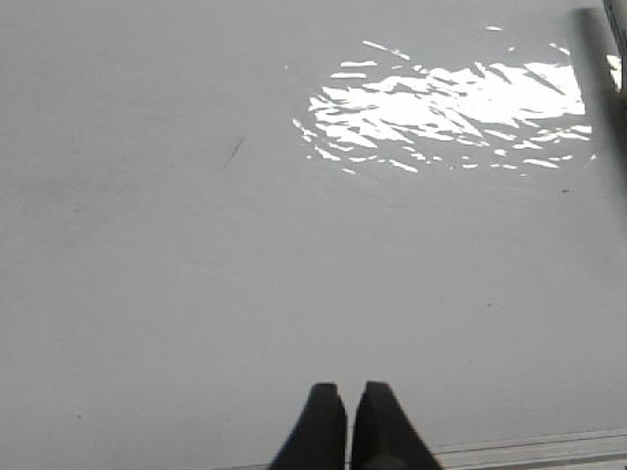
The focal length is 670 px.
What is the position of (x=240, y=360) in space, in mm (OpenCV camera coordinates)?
(-29, 49, 266)

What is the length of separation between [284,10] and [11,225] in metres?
0.151

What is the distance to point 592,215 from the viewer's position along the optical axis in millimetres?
287

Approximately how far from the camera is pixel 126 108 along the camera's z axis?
29.4 cm

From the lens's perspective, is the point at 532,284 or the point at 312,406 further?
the point at 532,284

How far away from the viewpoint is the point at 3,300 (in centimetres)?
26.5

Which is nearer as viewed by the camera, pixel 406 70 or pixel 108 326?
pixel 108 326

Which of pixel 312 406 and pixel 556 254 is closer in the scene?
pixel 312 406

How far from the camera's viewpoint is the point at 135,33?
308 mm

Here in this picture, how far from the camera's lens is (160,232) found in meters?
0.277

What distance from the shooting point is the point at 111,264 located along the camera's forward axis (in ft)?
0.888

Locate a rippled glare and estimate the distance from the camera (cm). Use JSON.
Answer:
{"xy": [451, 113], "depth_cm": 30.4}

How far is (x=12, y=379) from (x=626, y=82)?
0.278 meters

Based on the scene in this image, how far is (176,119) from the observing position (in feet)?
0.965

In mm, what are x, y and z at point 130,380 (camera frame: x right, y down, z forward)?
(-69, 55, 259)

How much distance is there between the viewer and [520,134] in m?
0.301

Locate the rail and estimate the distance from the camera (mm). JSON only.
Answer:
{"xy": [567, 454], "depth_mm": 249}

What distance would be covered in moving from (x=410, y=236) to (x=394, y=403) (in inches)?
7.38

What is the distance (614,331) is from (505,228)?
0.061 meters
